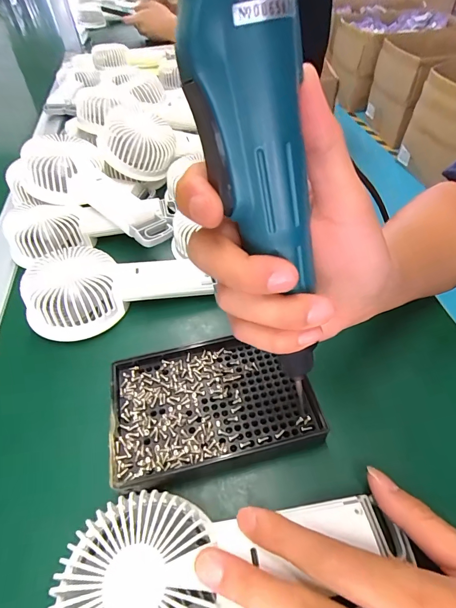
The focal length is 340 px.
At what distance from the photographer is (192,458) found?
0.216 meters

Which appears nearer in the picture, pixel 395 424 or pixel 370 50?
pixel 395 424

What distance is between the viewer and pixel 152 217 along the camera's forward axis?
0.347 metres

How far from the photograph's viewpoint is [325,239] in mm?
164

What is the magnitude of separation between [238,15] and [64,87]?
0.655 m

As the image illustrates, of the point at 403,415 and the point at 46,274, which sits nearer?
the point at 403,415

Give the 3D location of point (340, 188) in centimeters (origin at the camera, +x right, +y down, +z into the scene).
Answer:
(5.0, -5.1, 15.1)

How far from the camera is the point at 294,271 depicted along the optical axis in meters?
0.149

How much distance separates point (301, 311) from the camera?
0.513 ft

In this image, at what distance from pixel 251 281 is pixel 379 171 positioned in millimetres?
2217

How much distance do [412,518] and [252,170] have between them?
192 millimetres

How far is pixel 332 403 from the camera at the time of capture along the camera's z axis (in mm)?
260

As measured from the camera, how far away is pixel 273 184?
0.137m

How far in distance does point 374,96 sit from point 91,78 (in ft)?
6.458

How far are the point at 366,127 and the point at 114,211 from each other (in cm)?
218.3

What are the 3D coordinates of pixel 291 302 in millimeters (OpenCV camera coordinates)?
(29, -1, 156)

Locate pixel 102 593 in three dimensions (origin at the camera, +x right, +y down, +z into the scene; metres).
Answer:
(-0.057, 0.131, 0.153)

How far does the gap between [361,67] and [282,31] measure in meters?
2.502

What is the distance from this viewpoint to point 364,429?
0.248m

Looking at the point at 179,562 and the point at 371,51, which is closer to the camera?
the point at 179,562

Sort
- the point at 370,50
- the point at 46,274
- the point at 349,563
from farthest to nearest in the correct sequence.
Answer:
the point at 370,50 → the point at 46,274 → the point at 349,563

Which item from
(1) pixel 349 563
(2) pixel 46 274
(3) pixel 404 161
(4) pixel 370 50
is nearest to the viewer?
(1) pixel 349 563

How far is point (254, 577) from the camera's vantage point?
0.492ft
